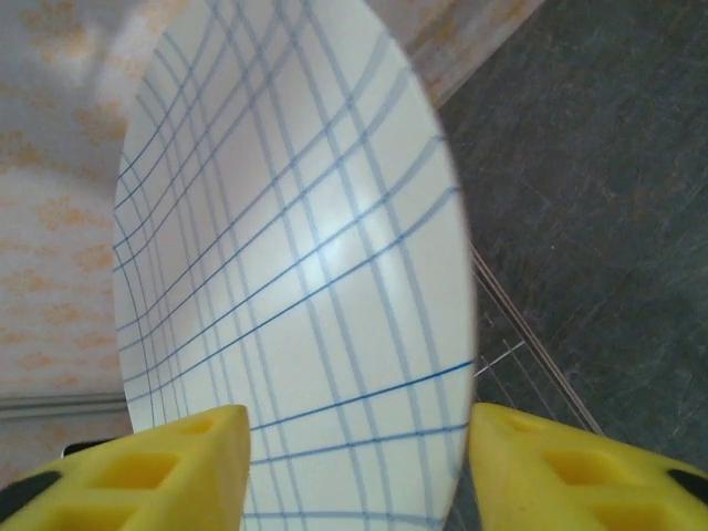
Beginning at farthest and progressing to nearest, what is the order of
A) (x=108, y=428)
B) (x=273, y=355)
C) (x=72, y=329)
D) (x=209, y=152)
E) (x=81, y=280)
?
(x=108, y=428) > (x=72, y=329) > (x=81, y=280) > (x=209, y=152) > (x=273, y=355)

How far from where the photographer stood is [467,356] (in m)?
0.095

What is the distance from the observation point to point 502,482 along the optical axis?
7.5 cm

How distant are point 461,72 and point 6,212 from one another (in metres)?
0.567

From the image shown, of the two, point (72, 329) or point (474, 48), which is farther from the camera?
point (72, 329)

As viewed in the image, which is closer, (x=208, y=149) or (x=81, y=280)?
(x=208, y=149)

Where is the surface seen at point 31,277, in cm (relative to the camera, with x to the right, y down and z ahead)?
(-43.5, 2.0, 57.0)

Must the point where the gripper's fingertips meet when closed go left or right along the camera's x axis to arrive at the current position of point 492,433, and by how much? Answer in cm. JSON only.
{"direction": "right", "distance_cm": 2.4}

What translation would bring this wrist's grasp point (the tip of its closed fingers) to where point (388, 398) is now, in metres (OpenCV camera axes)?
(0.008, 0.001, 0.022)

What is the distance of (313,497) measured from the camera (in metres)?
0.142

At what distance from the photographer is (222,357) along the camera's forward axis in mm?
187

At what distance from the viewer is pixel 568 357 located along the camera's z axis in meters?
0.427

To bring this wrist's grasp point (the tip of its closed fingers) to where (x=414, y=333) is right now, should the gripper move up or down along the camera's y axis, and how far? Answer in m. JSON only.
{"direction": "up", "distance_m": 0.017}

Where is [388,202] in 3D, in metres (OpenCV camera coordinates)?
(0.008, -0.015, 0.111)

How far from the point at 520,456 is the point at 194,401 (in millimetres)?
181

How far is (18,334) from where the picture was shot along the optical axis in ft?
2.134

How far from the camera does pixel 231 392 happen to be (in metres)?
0.183

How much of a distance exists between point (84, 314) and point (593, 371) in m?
0.704

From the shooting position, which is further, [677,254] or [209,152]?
[677,254]

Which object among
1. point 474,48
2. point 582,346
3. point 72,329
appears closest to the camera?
point 582,346

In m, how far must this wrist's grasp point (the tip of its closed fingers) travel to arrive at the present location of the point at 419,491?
0.030

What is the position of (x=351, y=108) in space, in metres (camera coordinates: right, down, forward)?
(-0.002, -0.042, 0.118)

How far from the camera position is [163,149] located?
0.216 metres

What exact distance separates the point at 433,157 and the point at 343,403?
0.250 ft

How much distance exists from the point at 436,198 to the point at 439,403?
48 mm

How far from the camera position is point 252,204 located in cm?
16.2

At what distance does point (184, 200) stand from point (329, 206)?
0.343ft
